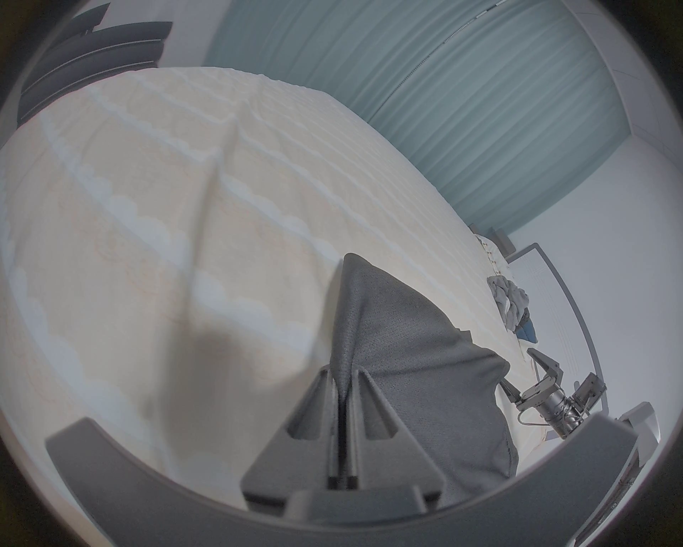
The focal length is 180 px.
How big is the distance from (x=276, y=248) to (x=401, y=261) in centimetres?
15.6

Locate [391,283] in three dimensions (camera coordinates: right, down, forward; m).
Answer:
(0.043, 0.007, 0.153)

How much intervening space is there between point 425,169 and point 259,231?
1.561 metres

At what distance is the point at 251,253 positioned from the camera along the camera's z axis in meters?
0.105

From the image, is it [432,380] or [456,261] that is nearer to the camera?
[432,380]

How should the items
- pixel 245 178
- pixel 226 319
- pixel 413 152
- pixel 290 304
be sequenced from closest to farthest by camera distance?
pixel 226 319
pixel 290 304
pixel 245 178
pixel 413 152

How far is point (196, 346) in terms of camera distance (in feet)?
0.212

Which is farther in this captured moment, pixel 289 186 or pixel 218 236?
pixel 289 186

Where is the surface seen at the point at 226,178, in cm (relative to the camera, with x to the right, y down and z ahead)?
(-8.7, -7.3, 11.6)

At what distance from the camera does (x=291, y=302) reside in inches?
4.15

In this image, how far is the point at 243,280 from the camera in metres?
0.094

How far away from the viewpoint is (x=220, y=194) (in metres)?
0.107

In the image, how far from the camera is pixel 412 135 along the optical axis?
1.097 m

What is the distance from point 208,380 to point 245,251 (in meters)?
0.072

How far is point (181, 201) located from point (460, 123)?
1.644m

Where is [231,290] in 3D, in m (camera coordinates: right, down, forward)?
(-0.057, 0.008, 0.087)

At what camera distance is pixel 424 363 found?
0.463 feet

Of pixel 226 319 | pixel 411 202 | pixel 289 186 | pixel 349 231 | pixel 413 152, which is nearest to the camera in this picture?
pixel 226 319

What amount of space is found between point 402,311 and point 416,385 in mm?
61

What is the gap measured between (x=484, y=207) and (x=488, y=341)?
1.596 m

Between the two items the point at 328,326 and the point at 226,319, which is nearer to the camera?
the point at 226,319

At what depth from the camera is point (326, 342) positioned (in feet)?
0.354

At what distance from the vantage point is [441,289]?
26.0cm
